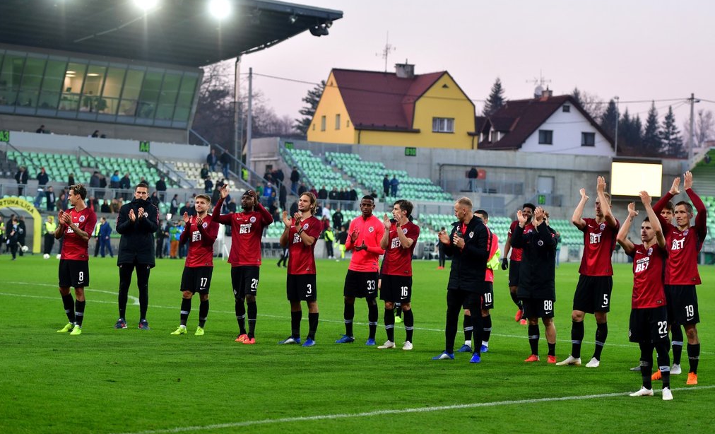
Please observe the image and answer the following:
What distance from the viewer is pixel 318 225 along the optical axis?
1368 cm

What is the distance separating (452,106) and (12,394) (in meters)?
69.5

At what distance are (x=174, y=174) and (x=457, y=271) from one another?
38921 millimetres

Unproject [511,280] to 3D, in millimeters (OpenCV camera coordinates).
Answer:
(2609, 1074, 17266)

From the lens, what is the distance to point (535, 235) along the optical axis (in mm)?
13032

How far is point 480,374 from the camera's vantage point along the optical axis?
38.0ft

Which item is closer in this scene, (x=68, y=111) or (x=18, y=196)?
(x=18, y=196)

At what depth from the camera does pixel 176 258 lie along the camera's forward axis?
136ft

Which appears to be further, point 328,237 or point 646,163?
point 646,163

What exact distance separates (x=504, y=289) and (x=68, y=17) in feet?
87.5

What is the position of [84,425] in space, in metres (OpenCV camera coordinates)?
(-2.16, 1.65, 8.03)

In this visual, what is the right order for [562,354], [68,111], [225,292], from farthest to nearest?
[68,111] > [225,292] > [562,354]

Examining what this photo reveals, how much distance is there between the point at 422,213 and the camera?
179 ft

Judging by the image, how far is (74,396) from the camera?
366 inches

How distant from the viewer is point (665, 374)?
396 inches

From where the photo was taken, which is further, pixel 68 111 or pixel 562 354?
pixel 68 111

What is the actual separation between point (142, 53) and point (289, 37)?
923 cm

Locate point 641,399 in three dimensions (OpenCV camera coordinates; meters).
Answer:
(2.83, 1.81, 10.10)

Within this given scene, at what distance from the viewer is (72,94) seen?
53.7 m

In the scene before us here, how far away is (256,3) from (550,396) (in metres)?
37.4

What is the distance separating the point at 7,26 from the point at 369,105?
3314 cm

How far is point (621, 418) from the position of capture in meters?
9.04

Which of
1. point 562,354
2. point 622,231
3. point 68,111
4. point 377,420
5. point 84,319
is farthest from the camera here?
point 68,111
